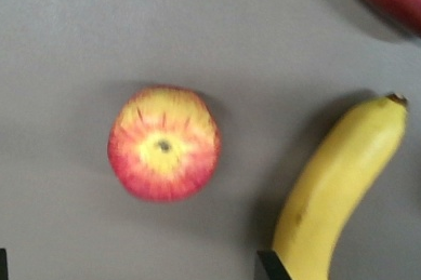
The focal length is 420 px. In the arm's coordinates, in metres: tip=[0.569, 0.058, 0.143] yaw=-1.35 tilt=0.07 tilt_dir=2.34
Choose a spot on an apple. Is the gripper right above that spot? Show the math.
Apple: at (164, 144)
Where the gripper would land: (149, 195)
Offset right in the image ≈ 0.011 m
Offset up in the image ≈ 0.033 m
Image right, in the arm's axes = (cos(yaw), sin(yaw)) = (cos(-1.35), sin(-1.35)) = (0.219, -0.976)
Image up, in the arm's axes = (-sin(yaw), cos(yaw)) = (0.976, 0.219)
Move = offset right * image right + offset up * image up = 0.011 * (0.219, -0.976) + 0.033 * (0.976, 0.219) = (0.035, -0.004) m
Goal = tip + move = (0.569, 0.058) + (0.035, -0.004) = (0.604, 0.054) m
Distance to move = sqrt(0.035^2 + (-0.004)^2) = 0.035 m
Lined up (within 0.02 m)? 0.035 >= 0.02, so no
